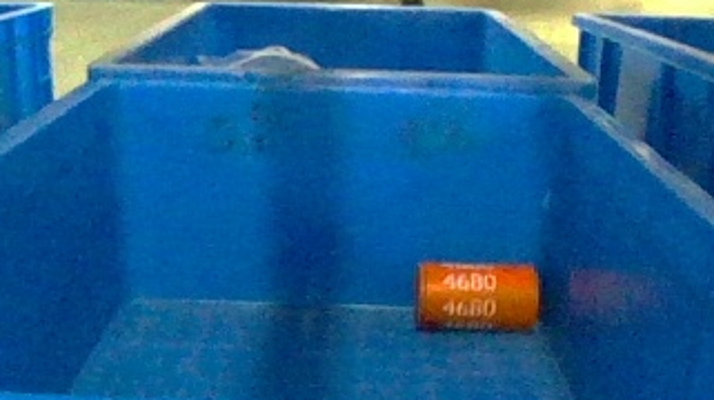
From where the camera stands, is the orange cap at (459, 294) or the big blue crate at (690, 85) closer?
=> the orange cap
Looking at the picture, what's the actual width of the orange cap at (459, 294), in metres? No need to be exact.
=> ~0.04m
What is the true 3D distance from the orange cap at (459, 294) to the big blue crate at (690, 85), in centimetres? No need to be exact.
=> ~27cm
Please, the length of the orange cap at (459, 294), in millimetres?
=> ~80mm
